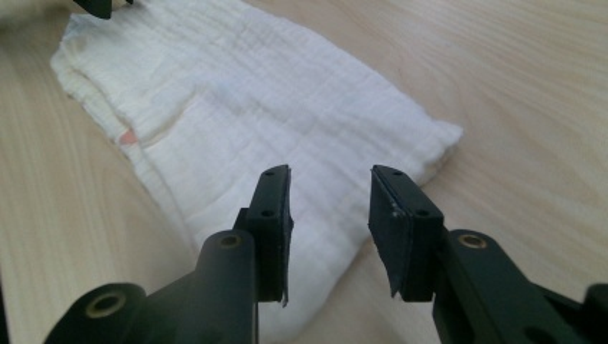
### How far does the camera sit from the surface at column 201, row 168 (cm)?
I'd say 16.9 cm.

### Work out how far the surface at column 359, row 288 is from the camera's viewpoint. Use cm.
12.9 cm.

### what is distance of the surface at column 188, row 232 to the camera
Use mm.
The camera is 151 mm from the surface at column 188, row 232.

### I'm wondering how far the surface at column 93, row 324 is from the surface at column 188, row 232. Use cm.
approx 10.3 cm

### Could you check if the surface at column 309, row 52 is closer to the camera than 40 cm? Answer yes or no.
Yes

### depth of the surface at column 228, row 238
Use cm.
Around 7.0 cm.

